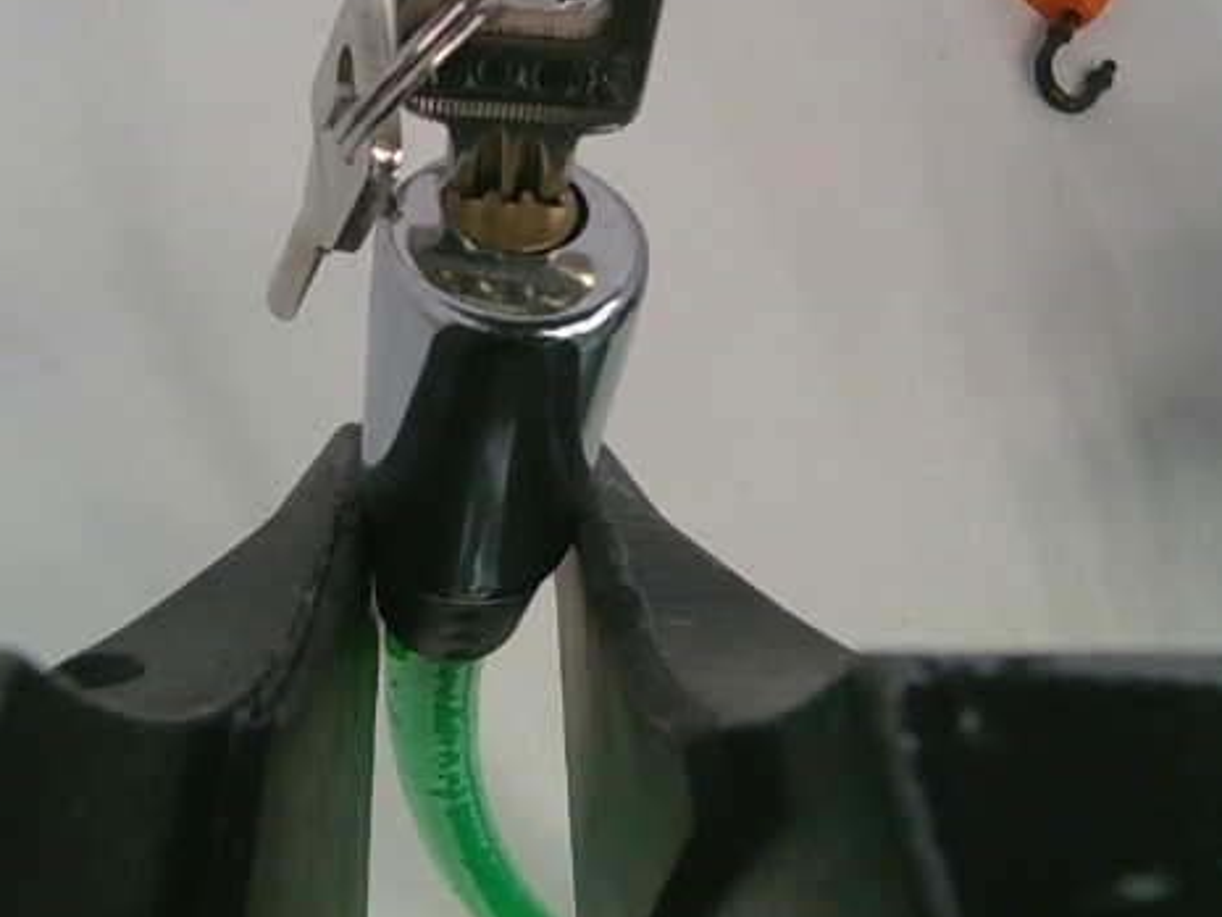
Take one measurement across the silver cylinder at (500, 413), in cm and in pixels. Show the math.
True span ≈ 2.1 cm
Edges: (366, 404), (602, 421)
Span in the image = sqrt((602 - 366)^2 + (421 - 404)^2) = 237 px
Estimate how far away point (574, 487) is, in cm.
10.5
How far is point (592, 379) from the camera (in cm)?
9.4
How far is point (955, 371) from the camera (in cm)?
38.2
